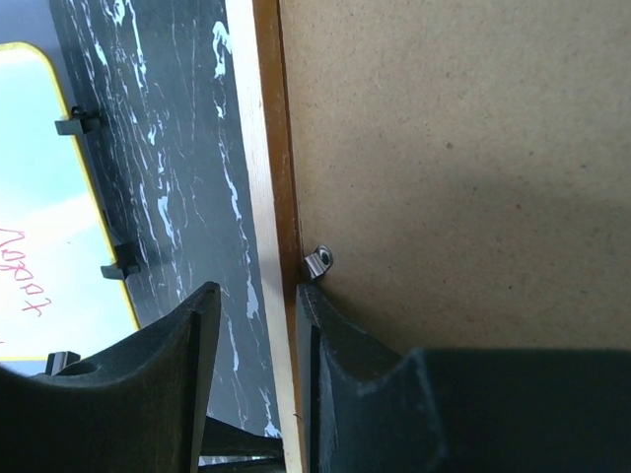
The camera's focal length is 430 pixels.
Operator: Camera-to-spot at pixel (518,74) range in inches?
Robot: 3.2
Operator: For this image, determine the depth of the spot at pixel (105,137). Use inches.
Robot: 15.5
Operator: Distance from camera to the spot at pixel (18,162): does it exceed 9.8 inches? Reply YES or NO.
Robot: YES
